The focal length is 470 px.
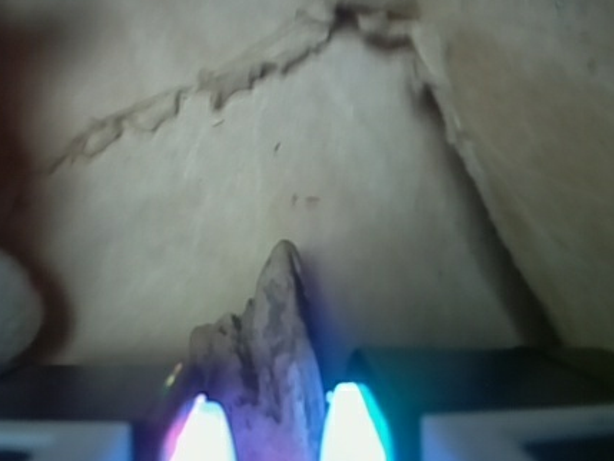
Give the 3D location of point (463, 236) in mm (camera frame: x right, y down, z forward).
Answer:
(24, 1, 75)

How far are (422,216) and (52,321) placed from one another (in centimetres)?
6.2

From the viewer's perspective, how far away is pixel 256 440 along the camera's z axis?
74 mm

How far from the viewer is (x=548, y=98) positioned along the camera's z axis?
72mm

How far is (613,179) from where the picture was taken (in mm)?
72

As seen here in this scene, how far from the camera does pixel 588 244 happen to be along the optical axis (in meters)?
0.071

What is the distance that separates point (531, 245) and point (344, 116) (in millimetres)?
34

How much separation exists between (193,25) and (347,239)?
4.2 cm

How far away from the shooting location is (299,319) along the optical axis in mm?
73

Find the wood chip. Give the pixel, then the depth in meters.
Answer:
(271, 321), 0.073 meters

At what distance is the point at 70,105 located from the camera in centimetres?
7.3

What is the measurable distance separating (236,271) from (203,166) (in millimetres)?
17

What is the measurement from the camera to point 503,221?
0.232ft

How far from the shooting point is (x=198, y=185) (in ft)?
0.241

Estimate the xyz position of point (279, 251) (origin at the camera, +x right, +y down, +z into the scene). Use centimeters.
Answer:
(-0.4, 0.3, 7.3)
